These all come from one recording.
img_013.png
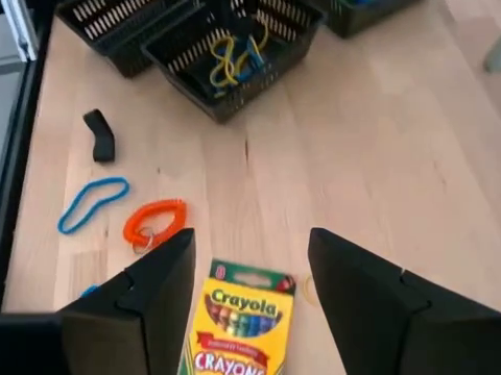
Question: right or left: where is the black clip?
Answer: left

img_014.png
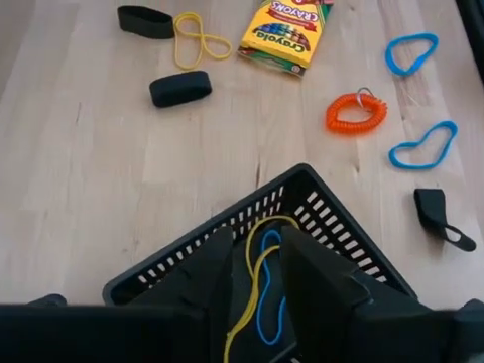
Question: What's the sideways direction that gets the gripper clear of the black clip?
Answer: left

